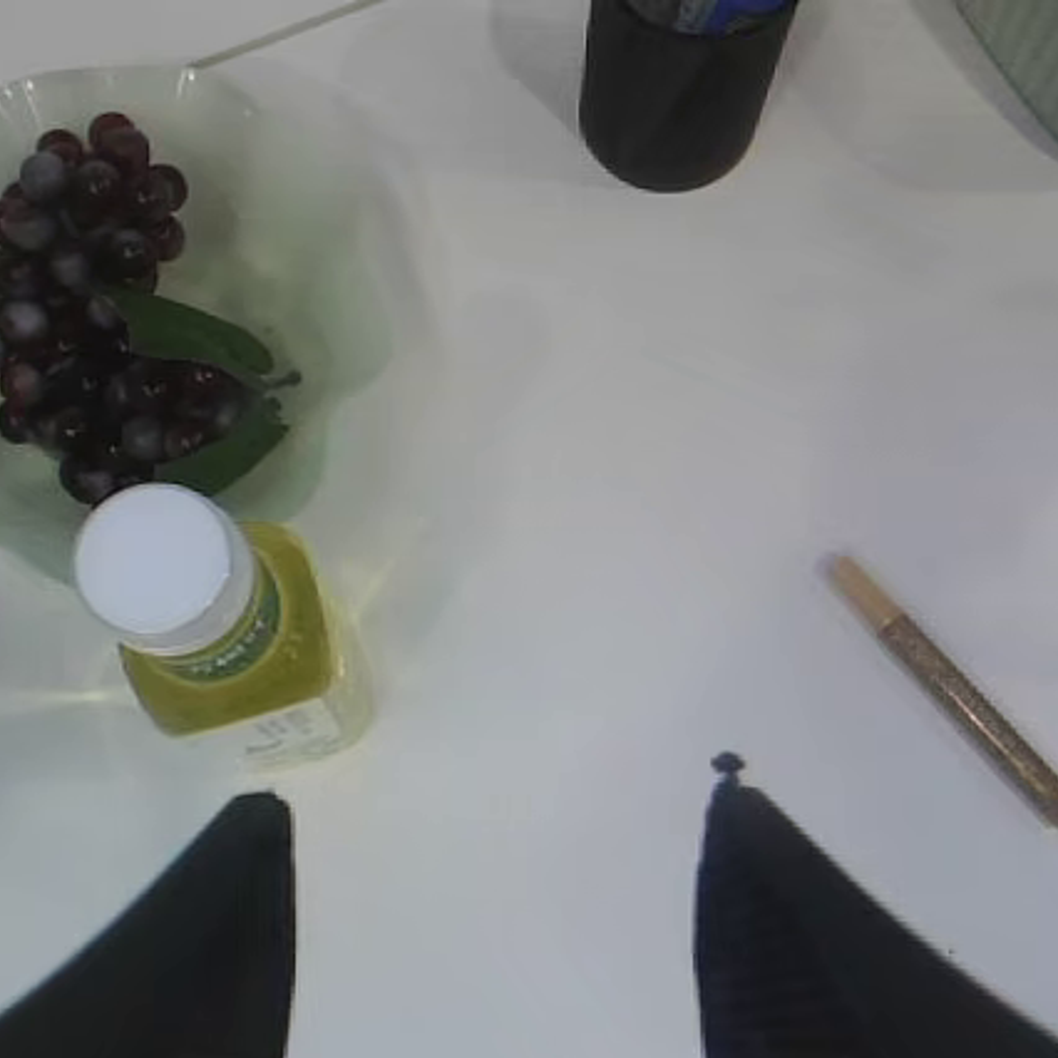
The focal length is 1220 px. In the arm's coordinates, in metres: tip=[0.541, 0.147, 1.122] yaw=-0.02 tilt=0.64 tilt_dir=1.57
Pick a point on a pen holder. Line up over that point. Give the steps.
Pen holder: at (676, 85)
Where the gripper would land: (496, 887)
Error right in the image ~ 0.071 m
Error up in the image ~ 0.301 m
Image right, in the arm's axes = (cos(yaw), sin(yaw)) = (cos(-0.02), sin(-0.02)) = (1.000, -0.020)
Image up, in the arm's axes = (-sin(yaw), cos(yaw)) = (0.020, 1.000)
Move = error right * image right + error up * image up = 0.071 * (1.000, -0.020) + 0.301 * (0.020, 1.000) = (0.077, 0.300) m
New position = tip + move = (0.541, 0.147) + (0.077, 0.300) = (0.618, 0.447) m
Distance to move = sqrt(0.077**2 + 0.300**2) = 0.310 m
Lined up to begin with (within 0.02 m)? 0.310 >= 0.02, so no
